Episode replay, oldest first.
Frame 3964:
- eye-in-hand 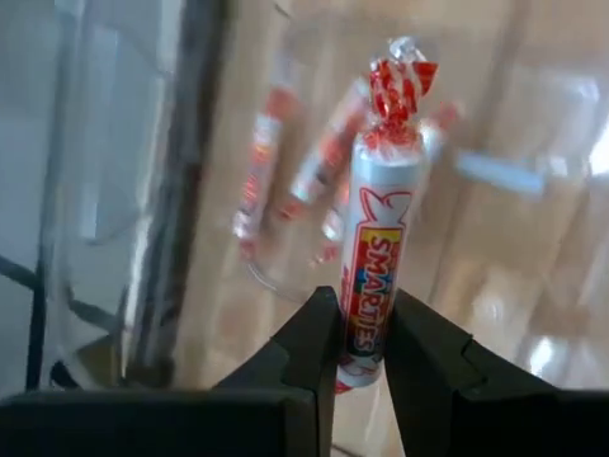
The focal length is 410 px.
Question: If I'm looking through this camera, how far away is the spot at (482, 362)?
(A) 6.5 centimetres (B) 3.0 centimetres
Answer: A

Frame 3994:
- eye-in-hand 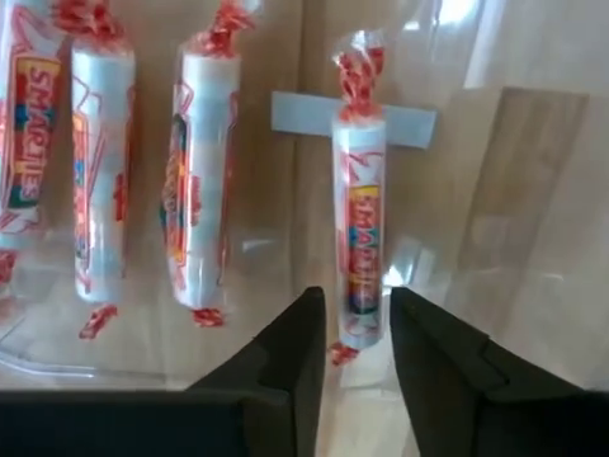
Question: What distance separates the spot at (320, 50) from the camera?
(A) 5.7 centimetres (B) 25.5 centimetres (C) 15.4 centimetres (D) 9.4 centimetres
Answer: D

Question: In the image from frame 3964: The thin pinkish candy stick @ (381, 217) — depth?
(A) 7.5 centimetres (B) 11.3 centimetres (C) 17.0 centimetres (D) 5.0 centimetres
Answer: A

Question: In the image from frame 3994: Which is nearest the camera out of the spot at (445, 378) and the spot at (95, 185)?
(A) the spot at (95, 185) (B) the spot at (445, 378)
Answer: B

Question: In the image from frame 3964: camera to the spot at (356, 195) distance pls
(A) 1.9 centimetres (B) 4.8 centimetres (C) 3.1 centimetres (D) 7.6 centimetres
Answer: D

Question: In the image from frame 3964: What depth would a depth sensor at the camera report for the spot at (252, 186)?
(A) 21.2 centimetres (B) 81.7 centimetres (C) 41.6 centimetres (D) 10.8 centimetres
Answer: A

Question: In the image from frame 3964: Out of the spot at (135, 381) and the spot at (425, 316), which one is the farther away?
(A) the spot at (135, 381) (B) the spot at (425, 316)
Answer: A

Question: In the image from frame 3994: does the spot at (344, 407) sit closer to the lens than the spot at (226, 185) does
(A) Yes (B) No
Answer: B

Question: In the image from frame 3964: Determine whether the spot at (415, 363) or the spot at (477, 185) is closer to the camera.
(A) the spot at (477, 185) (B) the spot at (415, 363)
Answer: B

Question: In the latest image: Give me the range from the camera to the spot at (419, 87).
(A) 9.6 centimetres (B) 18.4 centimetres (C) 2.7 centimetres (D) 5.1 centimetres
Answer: A

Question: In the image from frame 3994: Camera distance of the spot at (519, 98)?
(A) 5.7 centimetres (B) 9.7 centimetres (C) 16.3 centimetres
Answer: B

